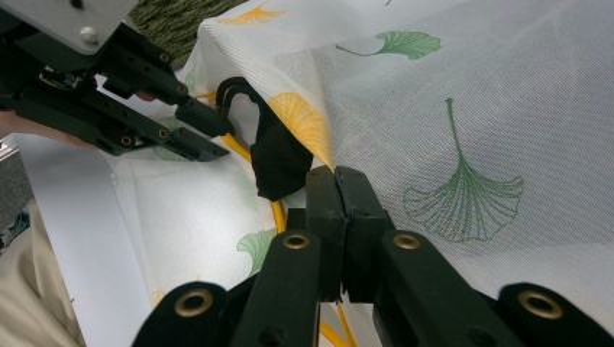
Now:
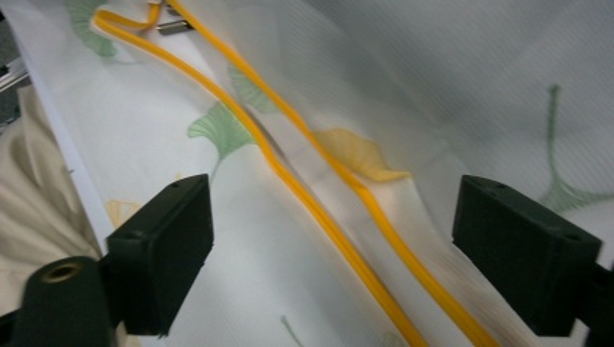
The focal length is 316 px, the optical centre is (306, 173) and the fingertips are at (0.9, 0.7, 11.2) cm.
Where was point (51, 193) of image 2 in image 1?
[51, 301]
